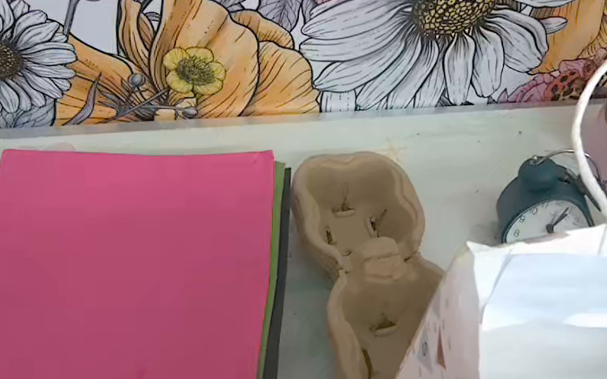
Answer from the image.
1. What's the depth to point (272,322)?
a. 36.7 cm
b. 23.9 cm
a.
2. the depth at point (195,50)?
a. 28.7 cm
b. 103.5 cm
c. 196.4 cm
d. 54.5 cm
d.
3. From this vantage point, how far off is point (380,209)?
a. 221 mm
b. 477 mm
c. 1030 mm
b.
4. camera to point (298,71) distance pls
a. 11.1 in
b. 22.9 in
b.
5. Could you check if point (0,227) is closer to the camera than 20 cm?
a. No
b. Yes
a.
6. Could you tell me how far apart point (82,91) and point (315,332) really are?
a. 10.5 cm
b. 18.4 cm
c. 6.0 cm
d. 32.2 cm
d.
